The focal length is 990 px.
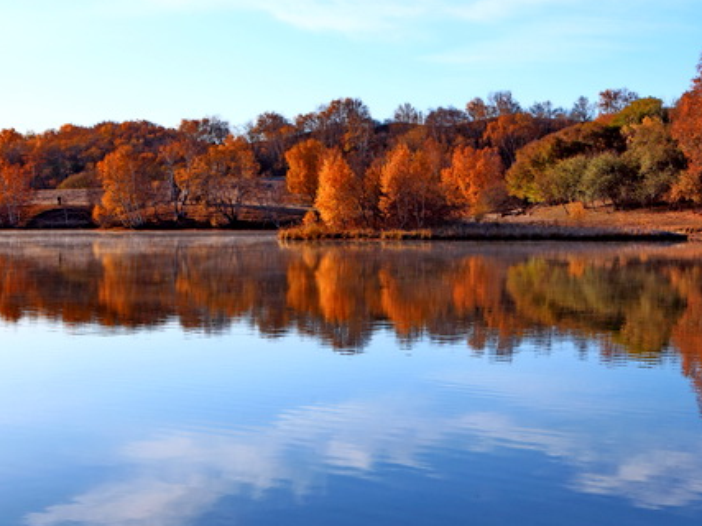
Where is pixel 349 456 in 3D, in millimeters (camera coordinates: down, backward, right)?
(1820, -9369, -11)

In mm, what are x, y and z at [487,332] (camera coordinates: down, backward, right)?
(1299, -18243, 2530)

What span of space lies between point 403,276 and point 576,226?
41.0 m

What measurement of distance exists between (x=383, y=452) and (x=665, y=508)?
115 inches

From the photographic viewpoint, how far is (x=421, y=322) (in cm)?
1981

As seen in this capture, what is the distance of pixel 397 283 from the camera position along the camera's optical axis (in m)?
29.6

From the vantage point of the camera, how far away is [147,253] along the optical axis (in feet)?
165

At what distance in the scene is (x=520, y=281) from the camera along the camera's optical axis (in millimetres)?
30073

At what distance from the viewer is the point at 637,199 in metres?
75.9

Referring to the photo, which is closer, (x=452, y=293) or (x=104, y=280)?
(x=452, y=293)

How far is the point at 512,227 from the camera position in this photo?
65498mm

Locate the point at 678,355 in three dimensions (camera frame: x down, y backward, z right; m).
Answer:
(1.46, -15.11, 5.14)

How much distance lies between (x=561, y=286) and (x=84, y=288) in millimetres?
13623

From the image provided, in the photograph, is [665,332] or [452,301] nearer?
[665,332]

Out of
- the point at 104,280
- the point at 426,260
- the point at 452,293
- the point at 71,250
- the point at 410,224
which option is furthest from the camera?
the point at 410,224

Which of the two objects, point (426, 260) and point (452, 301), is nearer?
point (452, 301)

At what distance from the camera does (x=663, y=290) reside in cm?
2686

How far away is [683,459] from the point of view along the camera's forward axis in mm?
8879

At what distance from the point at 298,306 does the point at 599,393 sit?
39.4ft

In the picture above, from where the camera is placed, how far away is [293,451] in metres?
9.63

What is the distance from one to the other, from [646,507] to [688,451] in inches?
75.7

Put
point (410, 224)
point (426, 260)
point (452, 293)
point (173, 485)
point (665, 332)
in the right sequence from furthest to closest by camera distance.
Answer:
point (410, 224) → point (426, 260) → point (452, 293) → point (665, 332) → point (173, 485)

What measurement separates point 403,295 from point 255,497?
59.0 feet
